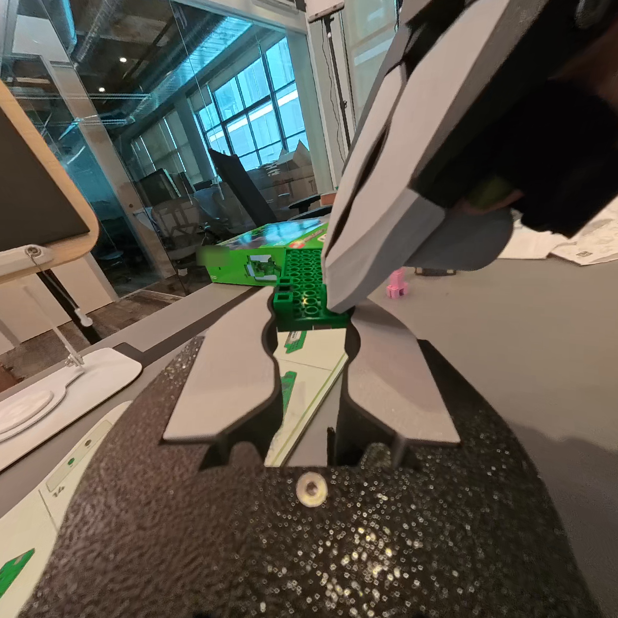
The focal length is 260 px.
which is deeper the green box located at <247, 260> or the plate located at <304, 267>
(A) the plate
(B) the green box
(B)

Give me the range from the camera to the spot at <114, 328>.
(A) 459.9 cm
(B) 128.4 cm
(C) 243.0 cm
(C)

Is the distance from the camera to the spot at <564, 179> greater than the distance to the spot at <0, 486>?
(A) Yes
(B) No
(B)

Find the distance between the spot at <133, 345> and the camera.
(A) 40.5 cm
(B) 21.1 cm
(A)

Depth of the spot at <272, 599> from the viewer?
(A) 3.8 cm
(B) 2.3 cm
(C) 6.1 cm
(D) 1.4 cm
(A)

How far does the spot at <571, 336> lie from the point of view of this shot?
(A) 35.1 cm
(B) 13.8 cm
(C) 22.0 cm
(C)

How far does the camera sit from the spot at <170, 311>?
(A) 93.7 cm
(B) 50.3 cm
(B)

